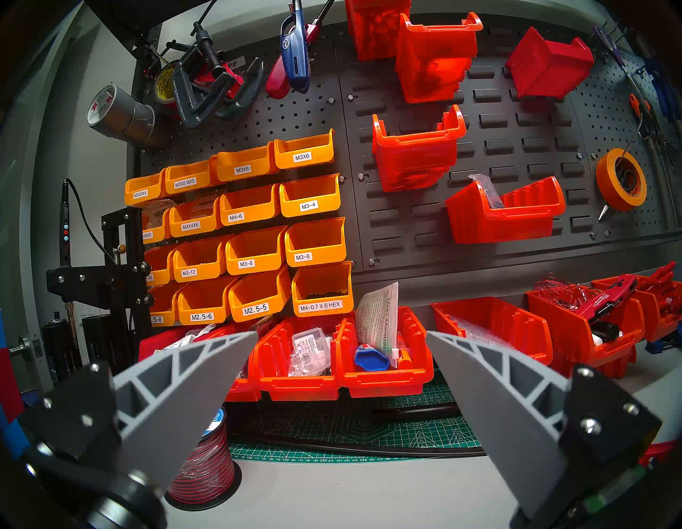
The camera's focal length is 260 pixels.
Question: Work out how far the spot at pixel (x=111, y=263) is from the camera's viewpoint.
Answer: About 0.38m from the camera.

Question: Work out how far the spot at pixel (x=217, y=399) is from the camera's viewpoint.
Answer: About 0.08m from the camera.

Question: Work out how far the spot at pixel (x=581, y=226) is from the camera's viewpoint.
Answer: About 0.40m from the camera.

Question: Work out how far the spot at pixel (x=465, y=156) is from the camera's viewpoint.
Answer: About 0.43m from the camera.

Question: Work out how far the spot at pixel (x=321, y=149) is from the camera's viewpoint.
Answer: About 0.38m from the camera.

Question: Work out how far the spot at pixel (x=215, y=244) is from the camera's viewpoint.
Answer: About 0.46m from the camera.

